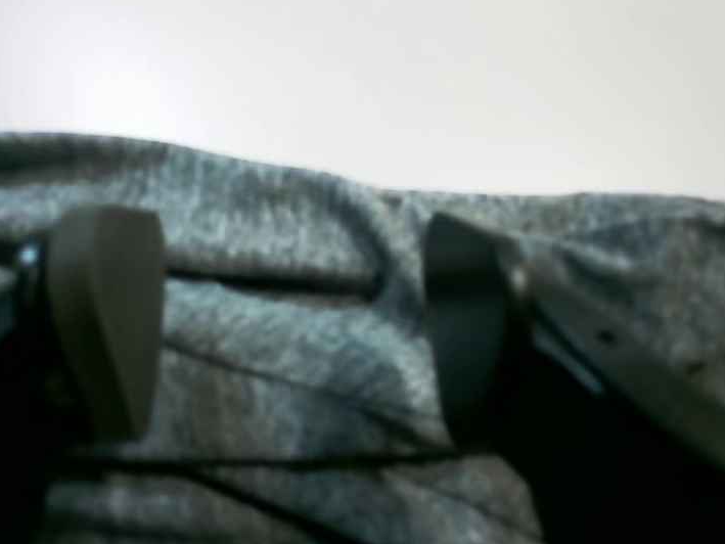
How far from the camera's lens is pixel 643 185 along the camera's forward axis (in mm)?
180

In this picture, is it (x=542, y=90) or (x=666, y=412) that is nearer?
(x=666, y=412)

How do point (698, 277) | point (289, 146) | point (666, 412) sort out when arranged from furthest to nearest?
1. point (289, 146)
2. point (698, 277)
3. point (666, 412)

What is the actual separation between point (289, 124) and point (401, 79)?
4.1cm

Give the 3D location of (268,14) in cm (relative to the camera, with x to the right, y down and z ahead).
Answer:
(-3.4, -9.0, 19.8)

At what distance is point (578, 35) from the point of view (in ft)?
0.67

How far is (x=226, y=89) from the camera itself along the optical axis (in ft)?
0.60

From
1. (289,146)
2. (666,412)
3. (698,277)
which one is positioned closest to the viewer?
(666,412)

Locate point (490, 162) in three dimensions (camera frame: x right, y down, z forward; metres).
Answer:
(0.038, -0.033, 0.179)

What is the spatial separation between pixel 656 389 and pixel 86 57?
193 millimetres

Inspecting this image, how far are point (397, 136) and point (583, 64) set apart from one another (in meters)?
0.07

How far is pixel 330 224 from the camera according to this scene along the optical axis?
12.4 centimetres

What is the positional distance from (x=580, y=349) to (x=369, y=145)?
0.12m

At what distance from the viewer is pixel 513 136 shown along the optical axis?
0.18 meters

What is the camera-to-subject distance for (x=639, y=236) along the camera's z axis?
0.371ft

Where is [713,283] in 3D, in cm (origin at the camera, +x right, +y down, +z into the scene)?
(6.3, 0.2, 11.0)

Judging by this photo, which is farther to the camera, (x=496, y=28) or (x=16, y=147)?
(x=496, y=28)

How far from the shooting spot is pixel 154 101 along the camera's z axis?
0.586ft

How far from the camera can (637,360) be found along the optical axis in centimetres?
7.0

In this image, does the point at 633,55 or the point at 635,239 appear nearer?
the point at 635,239

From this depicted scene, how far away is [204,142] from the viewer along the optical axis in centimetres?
17.4

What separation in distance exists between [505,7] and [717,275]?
13.6cm
